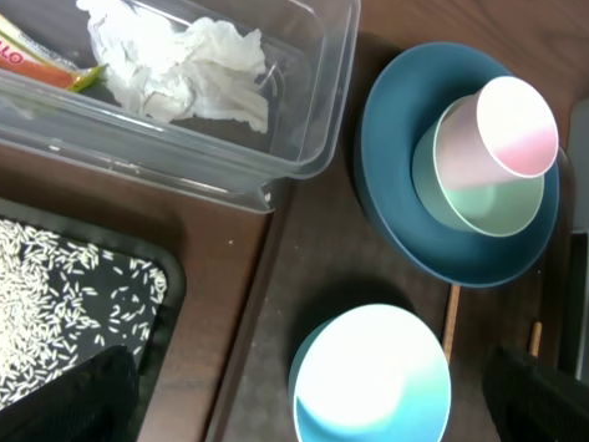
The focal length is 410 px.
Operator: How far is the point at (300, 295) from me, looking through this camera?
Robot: 30.8 cm
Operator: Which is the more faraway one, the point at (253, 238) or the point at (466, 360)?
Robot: the point at (466, 360)
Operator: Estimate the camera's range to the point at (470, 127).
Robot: 28.0 cm
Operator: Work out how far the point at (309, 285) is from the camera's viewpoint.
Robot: 31.1 cm
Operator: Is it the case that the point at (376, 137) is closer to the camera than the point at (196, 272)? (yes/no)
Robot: no
